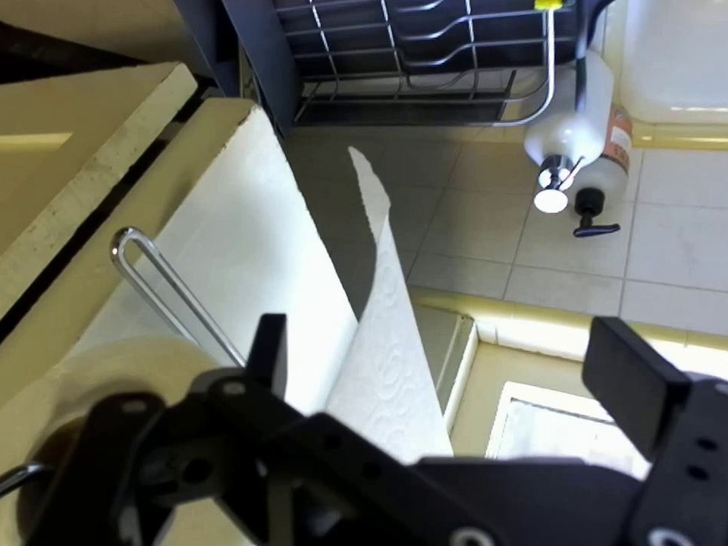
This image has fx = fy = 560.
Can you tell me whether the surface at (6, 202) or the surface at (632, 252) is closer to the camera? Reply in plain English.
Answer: Looks like the surface at (6, 202).
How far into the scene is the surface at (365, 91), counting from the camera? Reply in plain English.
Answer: About 670 mm from the camera.
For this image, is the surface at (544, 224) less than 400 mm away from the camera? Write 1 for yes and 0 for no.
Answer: 0
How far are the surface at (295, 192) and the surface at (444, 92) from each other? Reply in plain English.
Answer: roughly 296 mm
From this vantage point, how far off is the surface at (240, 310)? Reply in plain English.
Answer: It's 373 mm away.
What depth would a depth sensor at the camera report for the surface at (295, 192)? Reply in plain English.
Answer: Somewhere near 410 mm.
